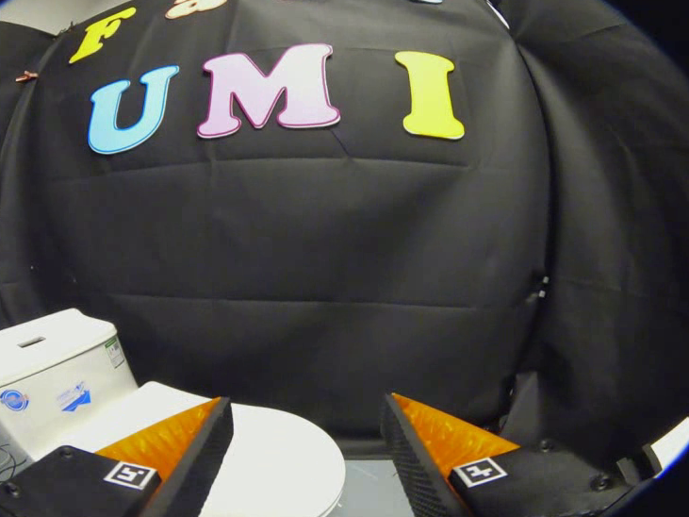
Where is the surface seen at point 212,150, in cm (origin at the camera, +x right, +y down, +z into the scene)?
(-32.9, -32.3, 69.7)

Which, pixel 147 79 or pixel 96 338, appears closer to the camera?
pixel 96 338

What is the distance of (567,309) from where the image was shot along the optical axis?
63.7 cm

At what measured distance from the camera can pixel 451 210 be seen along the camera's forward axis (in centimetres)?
71.6

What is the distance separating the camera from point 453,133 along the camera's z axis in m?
0.704

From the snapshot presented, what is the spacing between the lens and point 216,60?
0.666 m

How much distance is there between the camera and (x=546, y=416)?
596 mm

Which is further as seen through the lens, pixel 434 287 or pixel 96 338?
pixel 434 287

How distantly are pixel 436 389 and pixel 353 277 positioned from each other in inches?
17.08

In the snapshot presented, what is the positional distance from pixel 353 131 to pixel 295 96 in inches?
7.47

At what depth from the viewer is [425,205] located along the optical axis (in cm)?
71.6

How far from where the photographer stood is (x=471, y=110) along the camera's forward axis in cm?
69.5

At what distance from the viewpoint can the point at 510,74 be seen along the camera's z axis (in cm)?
67.4

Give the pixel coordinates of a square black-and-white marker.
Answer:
(131, 475)

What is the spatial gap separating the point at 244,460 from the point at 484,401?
0.740 metres

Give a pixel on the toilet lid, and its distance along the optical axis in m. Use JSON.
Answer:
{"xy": [279, 476], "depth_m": 0.306}

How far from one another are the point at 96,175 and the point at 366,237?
839mm

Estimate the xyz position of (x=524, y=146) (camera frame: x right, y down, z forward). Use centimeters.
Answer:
(50.9, -35.7, 70.1)
